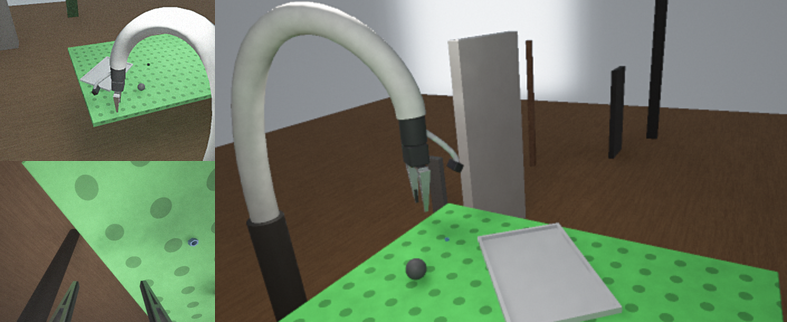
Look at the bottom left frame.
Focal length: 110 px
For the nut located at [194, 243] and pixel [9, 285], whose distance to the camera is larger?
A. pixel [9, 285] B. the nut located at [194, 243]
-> A
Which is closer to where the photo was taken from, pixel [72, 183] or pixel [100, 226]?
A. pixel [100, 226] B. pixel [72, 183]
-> B
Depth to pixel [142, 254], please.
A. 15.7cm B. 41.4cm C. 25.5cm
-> A
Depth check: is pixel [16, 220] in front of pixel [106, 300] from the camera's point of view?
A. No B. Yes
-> B
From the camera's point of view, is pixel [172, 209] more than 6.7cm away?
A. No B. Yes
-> B
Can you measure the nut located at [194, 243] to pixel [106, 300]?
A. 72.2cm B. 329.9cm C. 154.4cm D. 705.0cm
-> C
